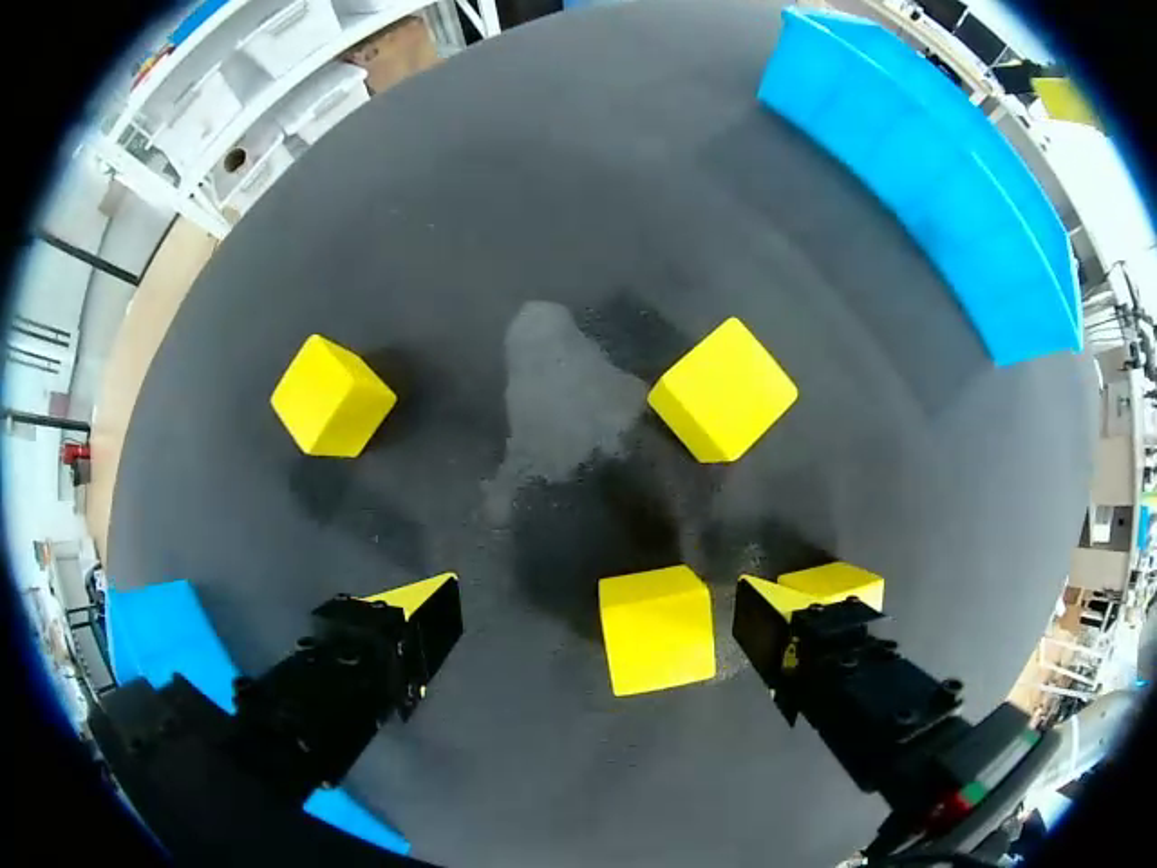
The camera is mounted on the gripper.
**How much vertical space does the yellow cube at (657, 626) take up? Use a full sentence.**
The yellow cube at (657, 626) stands 32mm high.

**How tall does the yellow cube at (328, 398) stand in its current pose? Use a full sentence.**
In this pose, the height of the yellow cube at (328, 398) is 30mm.

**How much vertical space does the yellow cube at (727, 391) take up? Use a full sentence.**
In this pose, the height of the yellow cube at (727, 391) is 31mm.

